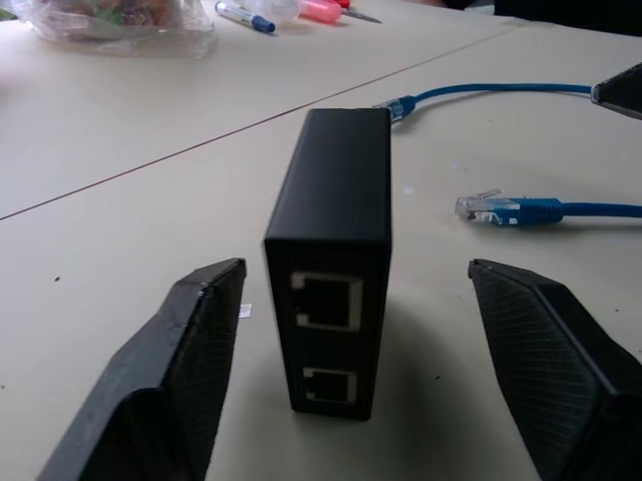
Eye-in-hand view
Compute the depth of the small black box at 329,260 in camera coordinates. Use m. ~0.069 m.
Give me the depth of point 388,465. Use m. ~0.090 m.
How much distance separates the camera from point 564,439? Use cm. ~6.3 cm.
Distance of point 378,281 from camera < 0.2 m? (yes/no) Yes.
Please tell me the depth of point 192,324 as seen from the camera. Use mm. ~67 mm.
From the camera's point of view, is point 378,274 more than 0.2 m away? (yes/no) No.
